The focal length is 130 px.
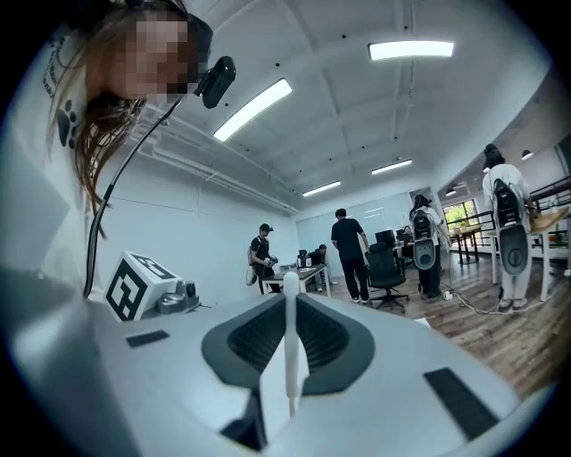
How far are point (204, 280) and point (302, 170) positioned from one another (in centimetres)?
438.2

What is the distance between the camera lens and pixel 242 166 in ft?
11.61

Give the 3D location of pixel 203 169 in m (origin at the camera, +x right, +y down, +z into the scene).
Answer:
(-1.587, -1.093, 2.189)

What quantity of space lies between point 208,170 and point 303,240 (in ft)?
14.27

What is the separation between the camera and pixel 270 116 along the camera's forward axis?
2.41 meters

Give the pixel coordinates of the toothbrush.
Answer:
(290,357)

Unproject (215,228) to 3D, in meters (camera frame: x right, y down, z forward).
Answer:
(-1.621, 0.041, 2.800)

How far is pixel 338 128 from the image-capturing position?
288.7 centimetres

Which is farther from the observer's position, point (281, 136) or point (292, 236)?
point (292, 236)

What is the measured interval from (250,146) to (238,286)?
3.52 meters

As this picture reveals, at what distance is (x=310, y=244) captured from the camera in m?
5.48

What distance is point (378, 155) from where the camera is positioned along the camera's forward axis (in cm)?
388.3

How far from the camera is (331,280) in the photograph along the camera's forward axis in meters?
4.26

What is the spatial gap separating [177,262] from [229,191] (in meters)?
2.11

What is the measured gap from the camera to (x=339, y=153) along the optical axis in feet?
12.61

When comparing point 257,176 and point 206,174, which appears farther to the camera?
point 257,176

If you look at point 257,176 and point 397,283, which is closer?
point 397,283

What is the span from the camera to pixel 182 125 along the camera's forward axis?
1780 millimetres
